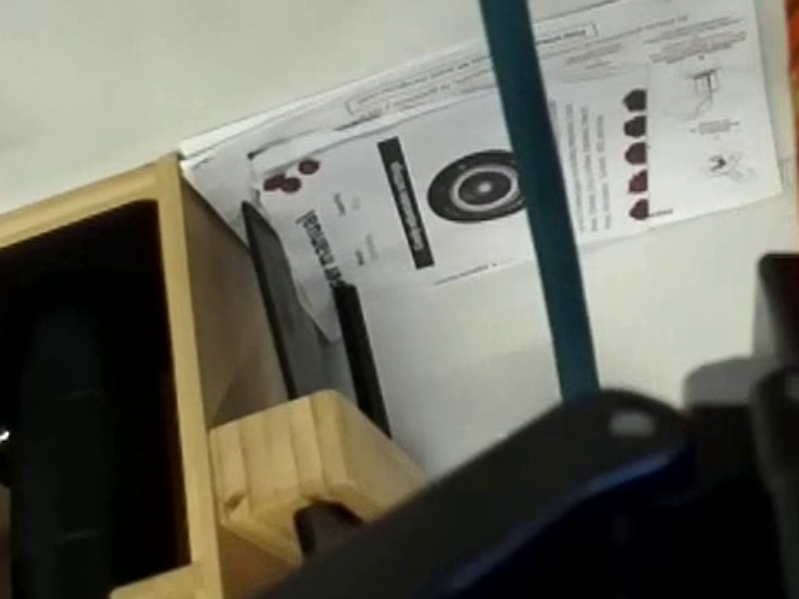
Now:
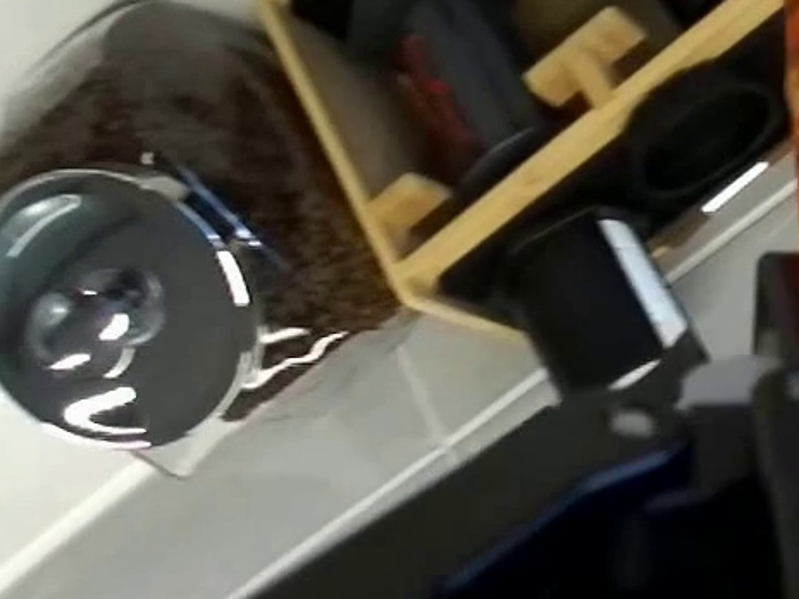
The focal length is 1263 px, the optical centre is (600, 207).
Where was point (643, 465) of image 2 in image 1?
on the gripper
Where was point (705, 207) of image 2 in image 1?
out of view
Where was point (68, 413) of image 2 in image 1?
out of view
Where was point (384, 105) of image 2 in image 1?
out of view
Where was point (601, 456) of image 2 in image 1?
on the gripper
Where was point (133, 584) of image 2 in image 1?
out of view
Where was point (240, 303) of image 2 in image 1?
out of view
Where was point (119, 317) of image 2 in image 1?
out of view
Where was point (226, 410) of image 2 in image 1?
out of view
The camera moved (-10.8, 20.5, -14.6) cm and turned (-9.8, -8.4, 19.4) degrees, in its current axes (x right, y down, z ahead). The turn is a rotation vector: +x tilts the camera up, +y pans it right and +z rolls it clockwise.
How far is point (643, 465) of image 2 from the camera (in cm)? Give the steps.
Same point in image 1: it moves with the camera, so can't triangulate
Depth by eye: about 11.4 cm
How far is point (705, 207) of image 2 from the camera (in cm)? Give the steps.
Same point in image 1: out of view, so can't triangulate
Depth by eye: about 60.4 cm
